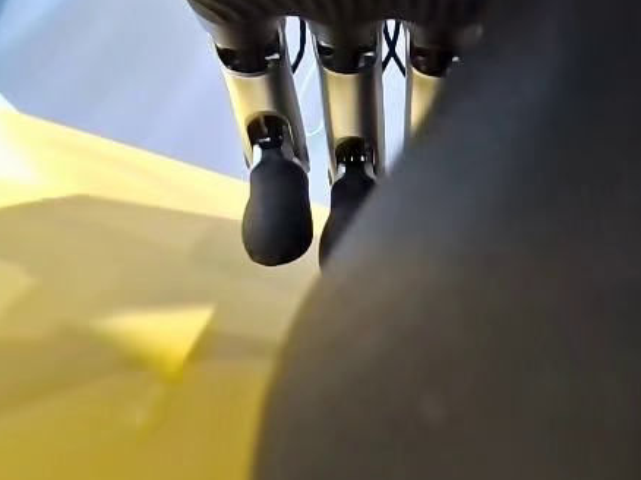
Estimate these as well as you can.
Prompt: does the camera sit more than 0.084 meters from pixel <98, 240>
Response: Yep.

